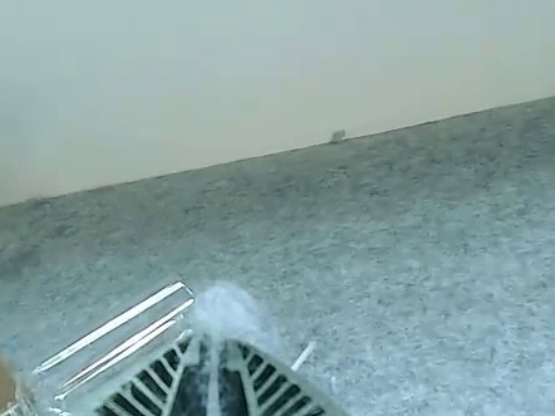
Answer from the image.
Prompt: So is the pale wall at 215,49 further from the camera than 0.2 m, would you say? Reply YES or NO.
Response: YES

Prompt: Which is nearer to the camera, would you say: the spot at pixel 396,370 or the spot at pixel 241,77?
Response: It's the spot at pixel 396,370.

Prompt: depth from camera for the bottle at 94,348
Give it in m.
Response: I'd say 0.314 m.

